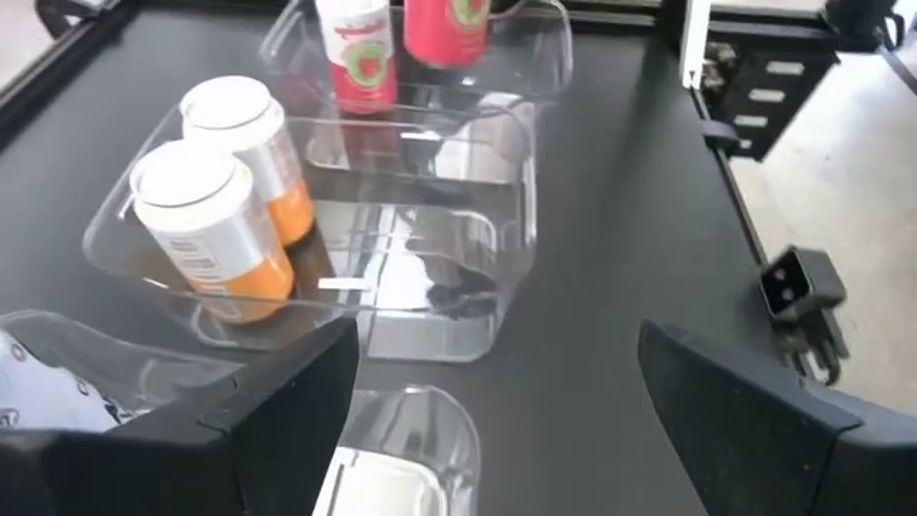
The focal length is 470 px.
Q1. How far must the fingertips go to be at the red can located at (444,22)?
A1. approximately 307 mm

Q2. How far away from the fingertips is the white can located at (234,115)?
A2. approximately 278 mm

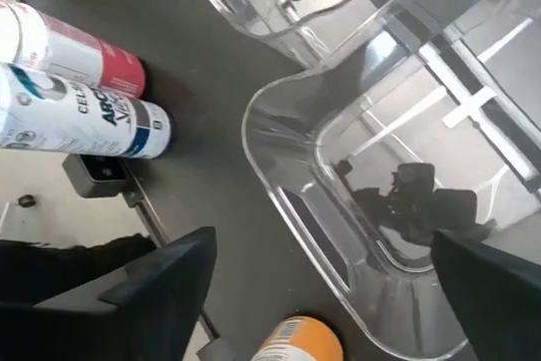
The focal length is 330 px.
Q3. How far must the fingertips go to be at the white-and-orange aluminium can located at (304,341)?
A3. approximately 165 mm

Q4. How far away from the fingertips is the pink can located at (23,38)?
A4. approximately 268 mm

